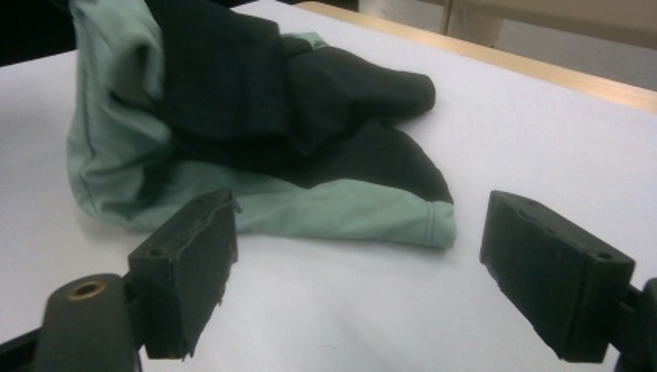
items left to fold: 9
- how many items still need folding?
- there are 9 items left to fold.
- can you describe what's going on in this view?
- a crumpled piece of black and light green fabric, likely a garment, is lying on a white table. two dark gripper fingers are spread open in front of it. the table has a light tan edge, and something beige is partly visible beyond it.
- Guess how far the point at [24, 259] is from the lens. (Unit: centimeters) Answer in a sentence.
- Looking through the camera, the point at [24, 259] is about 20.2 cm away.
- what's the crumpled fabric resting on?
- it's resting on a white tabletop.
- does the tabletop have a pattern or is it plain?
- mostly plain white
